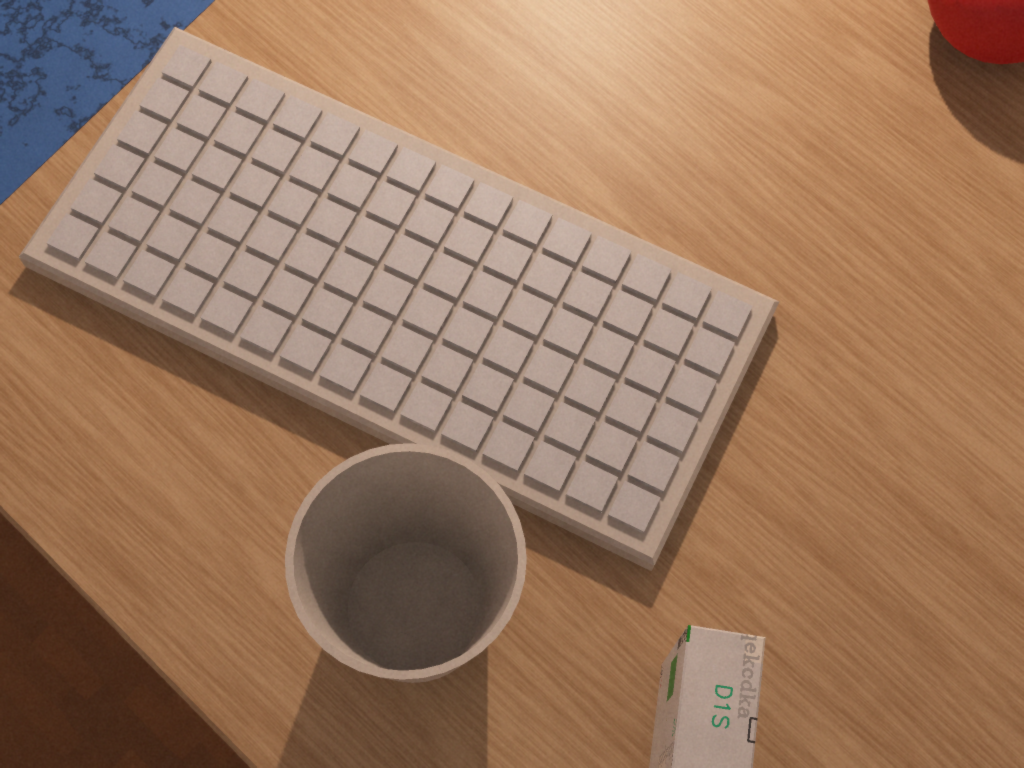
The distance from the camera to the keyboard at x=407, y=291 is 64.6 centimeters.
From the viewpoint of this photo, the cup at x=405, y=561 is 61.9 centimeters away.
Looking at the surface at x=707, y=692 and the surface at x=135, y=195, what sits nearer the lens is the surface at x=707, y=692.
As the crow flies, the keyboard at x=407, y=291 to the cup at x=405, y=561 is 11.5 centimeters.
